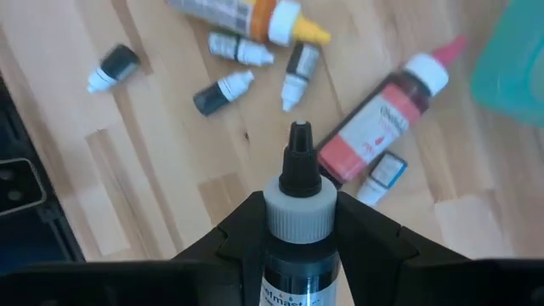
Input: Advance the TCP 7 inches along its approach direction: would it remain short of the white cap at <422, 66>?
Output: No
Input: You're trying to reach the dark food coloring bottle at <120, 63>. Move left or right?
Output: Left
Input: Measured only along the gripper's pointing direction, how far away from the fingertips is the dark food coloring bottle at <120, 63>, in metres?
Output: Roughly 0.132 metres
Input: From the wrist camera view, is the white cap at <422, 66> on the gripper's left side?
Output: No
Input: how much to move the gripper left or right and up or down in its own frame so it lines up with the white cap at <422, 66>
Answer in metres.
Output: 0.083 metres right, then 0.047 metres up
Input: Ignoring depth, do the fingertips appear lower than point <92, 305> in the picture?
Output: No
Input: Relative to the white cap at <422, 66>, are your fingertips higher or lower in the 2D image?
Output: Lower
